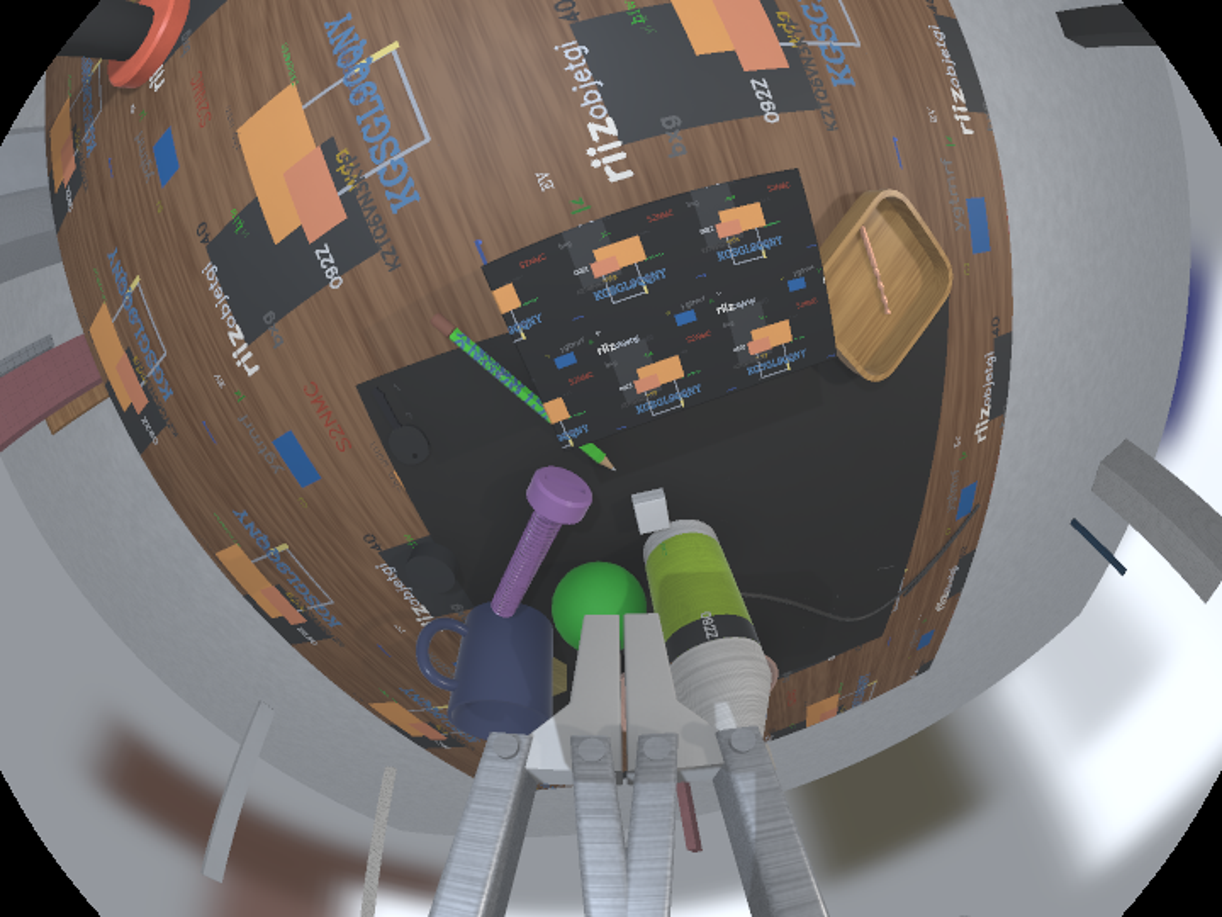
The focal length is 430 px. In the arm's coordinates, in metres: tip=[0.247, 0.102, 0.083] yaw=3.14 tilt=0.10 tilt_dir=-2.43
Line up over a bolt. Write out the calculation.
Bolt: pixel (555, 503)
Where the gripper would land: (598, 429)
Offset right in the picture: about -0.025 m
Offset up in the picture: about -0.057 m
Picture right, in the arm's axes = (cos(yaw), sin(yaw)) = (cos(3.14), sin(3.14)) = (-1.000, 0.002)
Picture up, in the arm's axes = (-sin(yaw), cos(yaw)) = (-0.002, -1.000)
Move = offset right * picture right + offset up * picture up = -0.025 * (-1.000, 0.002) + (-0.057) * (-0.002, -1.000) = (0.025, 0.057) m
Goal = tip + move = (0.247, 0.102) + (0.025, 0.057) = (0.272, 0.159) m
Distance to move = sqrt(0.025^2 + 0.057^2) = 0.062 m
Lined up to begin with (within 0.02 m)? 0.062 >= 0.02, so no
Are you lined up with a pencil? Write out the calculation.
Pencil: pixel (506, 377)
Where the gripper would land: (598, 429)
Offset right in the picture: about -0.048 m
Offset up in the picture: about 0.008 m
Picture right, in the arm's axes = (cos(yaw), sin(yaw)) = (cos(3.14), sin(3.14)) = (-1.000, 0.002)
Picture up, in the arm's axes = (-sin(yaw), cos(yaw)) = (-0.002, -1.000)
Move = offset right * picture right + offset up * picture up = -0.048 * (-1.000, 0.002) + 0.008 * (-0.002, -1.000) = (0.048, -0.008) m
Goal = tip + move = (0.247, 0.102) + (0.048, -0.008) = (0.295, 0.094) m
Distance to move = sqrt(0.048^2 + (-0.008)^2) = 0.049 m
Lined up (within 0.02 m)? 0.049 >= 0.02, so no
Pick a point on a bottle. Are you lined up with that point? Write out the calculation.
Bottle: pixel (706, 629)
Where the gripper would land: (598, 429)
Offset right in the picture: about 0.051 m
Offset up in the picture: about -0.105 m
Picture right, in the arm's axes = (cos(yaw), sin(yaw)) = (cos(3.14), sin(3.14)) = (-1.000, 0.002)
Picture up, in the arm's axes = (-sin(yaw), cos(yaw)) = (-0.002, -1.000)
Move = offset right * picture right + offset up * picture up = 0.051 * (-1.000, 0.002) + (-0.105) * (-0.002, -1.000) = (-0.051, 0.105) m
Goal = tip + move = (0.247, 0.102) + (-0.051, 0.105) = (0.196, 0.207) m
Distance to move = sqrt((-0.051)^2 + 0.105^2) = 0.117 m
Lined up (within 0.02 m)? 0.117 >= 0.02, so no
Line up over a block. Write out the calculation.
Block: pixel (650, 510)
Where the gripper would land: (598, 429)
Offset right in the picture: about 0.033 m
Offset up in the picture: about -0.085 m
Picture right, in the arm's axes = (cos(yaw), sin(yaw)) = (cos(3.14), sin(3.14)) = (-1.000, 0.002)
Picture up, in the arm's axes = (-sin(yaw), cos(yaw)) = (-0.002, -1.000)
Move = offset right * picture right + offset up * picture up = 0.033 * (-1.000, 0.002) + (-0.085) * (-0.002, -1.000) = (-0.033, 0.085) m
Goal = tip + move = (0.247, 0.102) + (-0.033, 0.085) = (0.214, 0.187) m
Distance to move = sqrt((-0.033)^2 + 0.085^2) = 0.091 m
Lined up to begin with (within 0.02 m)? 0.091 >= 0.02, so no
